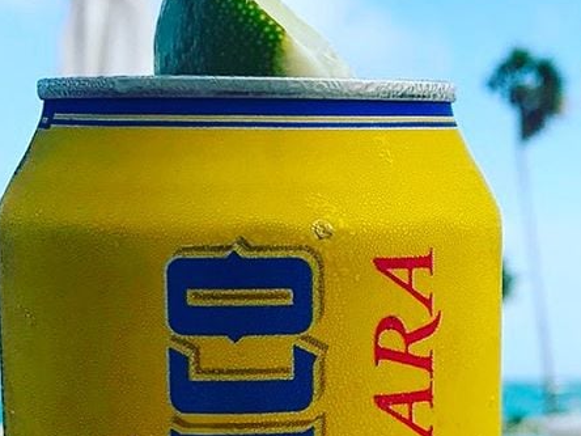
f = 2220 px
Measured end to end, the beer can top is approximately 53 mm.
Taking depth into account, the beer can top located at [245, 87] and the lime wedge located at [234, 25] are 11 mm apart.
